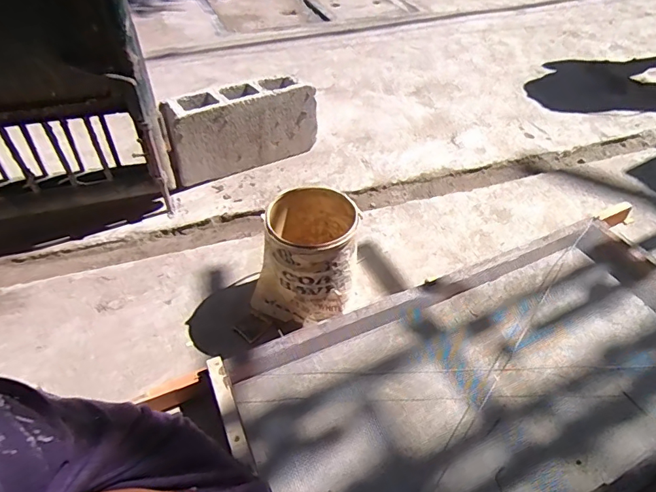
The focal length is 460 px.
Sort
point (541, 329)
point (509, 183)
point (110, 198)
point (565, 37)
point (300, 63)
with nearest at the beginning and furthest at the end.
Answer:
1. point (541, 329)
2. point (110, 198)
3. point (509, 183)
4. point (300, 63)
5. point (565, 37)

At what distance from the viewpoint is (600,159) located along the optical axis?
132.8 cm

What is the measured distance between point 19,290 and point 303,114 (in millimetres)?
780

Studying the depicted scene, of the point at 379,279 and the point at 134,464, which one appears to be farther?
the point at 379,279

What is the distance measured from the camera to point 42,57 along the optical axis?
34.90 inches

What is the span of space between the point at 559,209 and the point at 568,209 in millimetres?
22

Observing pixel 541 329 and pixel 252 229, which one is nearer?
pixel 541 329

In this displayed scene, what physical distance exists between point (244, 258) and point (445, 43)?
1.538m

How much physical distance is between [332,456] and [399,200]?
72.8cm

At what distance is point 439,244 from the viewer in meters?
1.075

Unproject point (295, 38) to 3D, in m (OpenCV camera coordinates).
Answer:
(-0.144, -0.932, 2.079)

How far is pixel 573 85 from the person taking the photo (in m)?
1.705

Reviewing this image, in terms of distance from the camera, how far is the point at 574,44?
202.7 centimetres

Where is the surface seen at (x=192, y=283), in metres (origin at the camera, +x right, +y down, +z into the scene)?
(-0.284, 0.080, 0.997)

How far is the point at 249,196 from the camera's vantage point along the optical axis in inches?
48.10

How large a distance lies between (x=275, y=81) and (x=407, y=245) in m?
0.591

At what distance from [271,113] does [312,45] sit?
95.6cm

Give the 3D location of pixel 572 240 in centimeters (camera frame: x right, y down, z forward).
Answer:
(56.2, -1.3, 100.7)

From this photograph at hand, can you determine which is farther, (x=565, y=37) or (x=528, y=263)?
(x=565, y=37)

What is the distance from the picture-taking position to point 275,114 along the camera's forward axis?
4.039ft

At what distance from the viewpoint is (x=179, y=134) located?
1.132 m

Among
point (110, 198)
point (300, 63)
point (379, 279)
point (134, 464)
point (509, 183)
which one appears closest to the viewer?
point (134, 464)

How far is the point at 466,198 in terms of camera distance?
47.32 inches
